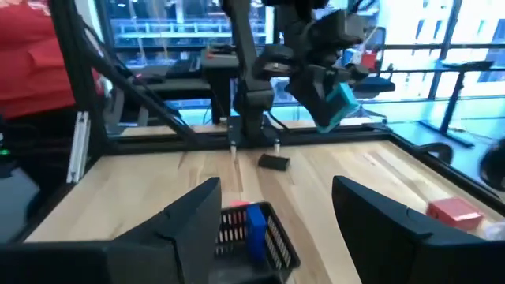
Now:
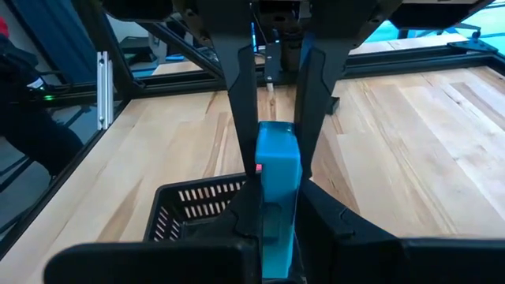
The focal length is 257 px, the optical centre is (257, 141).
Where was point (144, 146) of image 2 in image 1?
[119, 196]
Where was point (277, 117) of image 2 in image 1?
[241, 173]
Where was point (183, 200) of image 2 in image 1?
hidden
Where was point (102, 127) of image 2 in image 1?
[73, 180]
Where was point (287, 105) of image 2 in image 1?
[249, 164]
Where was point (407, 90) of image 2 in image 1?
[337, 154]
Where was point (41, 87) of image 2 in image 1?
[1, 142]
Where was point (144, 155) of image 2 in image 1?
[121, 204]
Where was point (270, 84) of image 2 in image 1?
[233, 147]
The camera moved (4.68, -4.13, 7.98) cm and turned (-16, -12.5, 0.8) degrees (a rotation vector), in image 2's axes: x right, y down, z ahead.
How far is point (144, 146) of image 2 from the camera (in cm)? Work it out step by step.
In image 1: (119, 196)
Lens distortion: small
Without the rotation = (119, 196) rotated by (16, 12.5, -0.8) degrees = (187, 123)
Shift in x = 187 − 144 = 43 px
Pixels from centre = 187 − 257 = -70 px
Depth = (focal length × move right − pixels from centre × move ahead) / shift = (257 × 4.68 − (-70) × 7.98) / 43 = (1202.76 − (-558.6)) / 43 = 1761.36 / 43 = 41.0 cm
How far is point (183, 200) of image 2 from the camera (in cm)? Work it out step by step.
In image 1: hidden, so can't triangulate
Depth ≈ 27.4 cm
